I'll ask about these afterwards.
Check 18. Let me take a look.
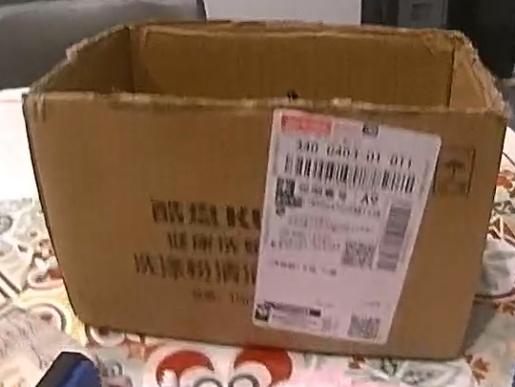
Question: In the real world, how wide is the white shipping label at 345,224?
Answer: 7.5 cm

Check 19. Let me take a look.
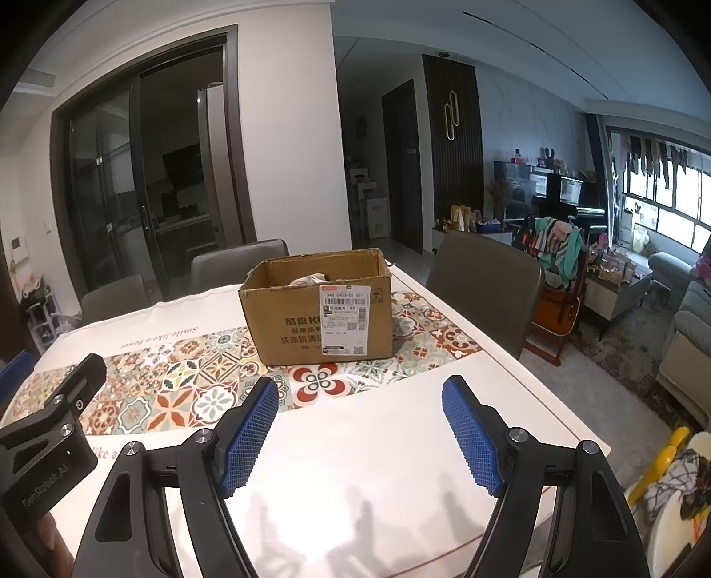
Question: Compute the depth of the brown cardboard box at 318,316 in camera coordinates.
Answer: 41.5 cm

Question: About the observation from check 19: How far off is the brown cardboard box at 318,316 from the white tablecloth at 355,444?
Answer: 19.7 cm

